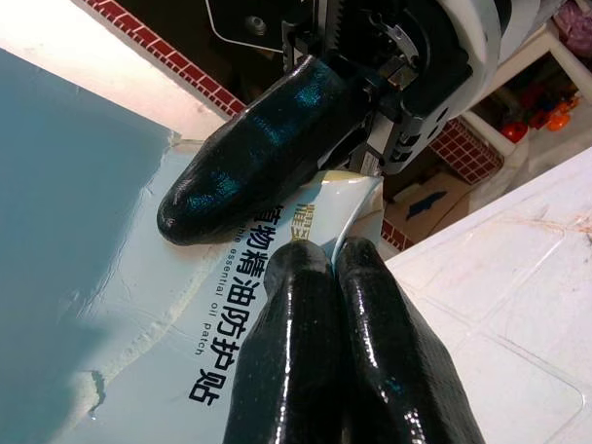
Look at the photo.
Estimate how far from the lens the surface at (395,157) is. 13.8 cm
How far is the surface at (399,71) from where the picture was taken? 12.9 cm
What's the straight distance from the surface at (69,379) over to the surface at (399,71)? 13.4 cm
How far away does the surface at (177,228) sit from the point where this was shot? 11.4 cm
